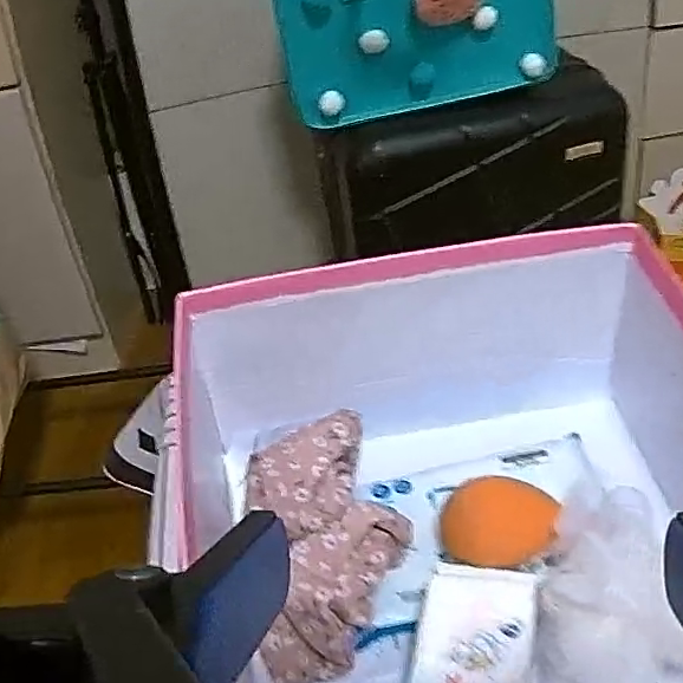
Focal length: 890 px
### Depth-wise, the box at [460, 353] or the black suitcase at [539, 156]: which comes first?
The box.

### Measure the width of the orange sponge at [493, 524] from the image. Roughly is fine. Spell it out.
Five centimetres.

### Find the distance between the orange sponge at [493, 524] and the camera. Roughly is fine. Spell it out.
Thirty-three centimetres.

